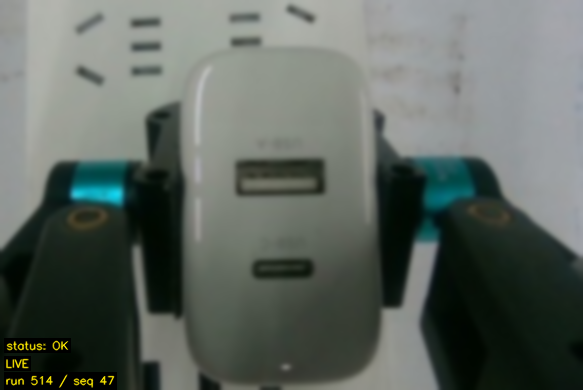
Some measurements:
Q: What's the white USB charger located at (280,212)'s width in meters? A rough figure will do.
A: 0.03 m.
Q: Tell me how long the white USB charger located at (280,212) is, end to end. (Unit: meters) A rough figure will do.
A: 0.06 m.
